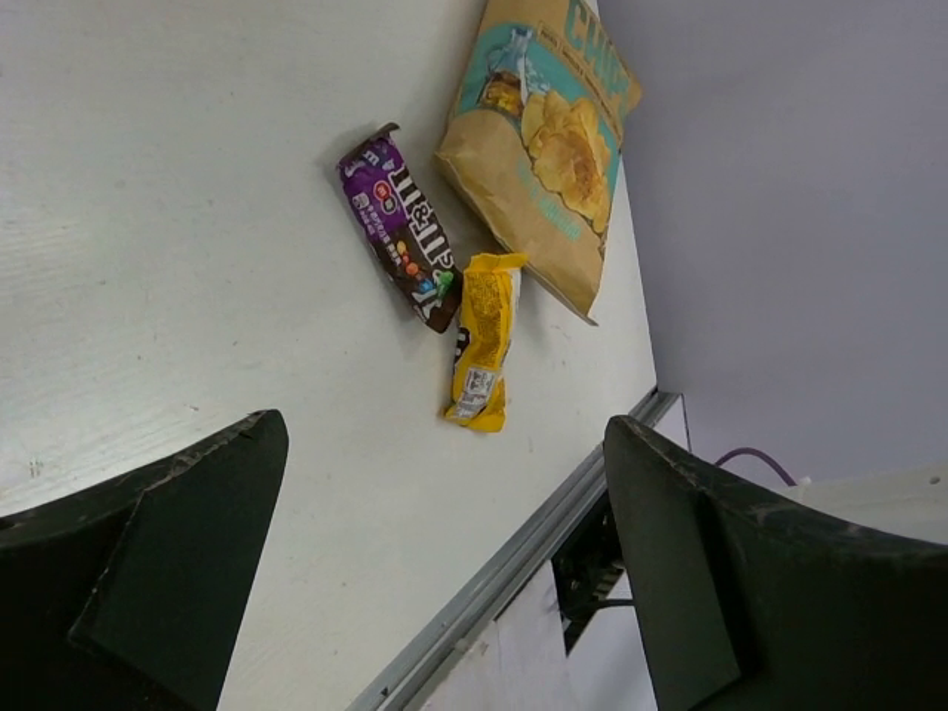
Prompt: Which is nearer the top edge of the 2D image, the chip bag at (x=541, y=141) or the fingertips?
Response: the chip bag at (x=541, y=141)

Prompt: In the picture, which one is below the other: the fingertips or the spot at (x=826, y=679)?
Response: the spot at (x=826, y=679)

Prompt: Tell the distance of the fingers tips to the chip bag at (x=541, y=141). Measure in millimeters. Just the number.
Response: 322

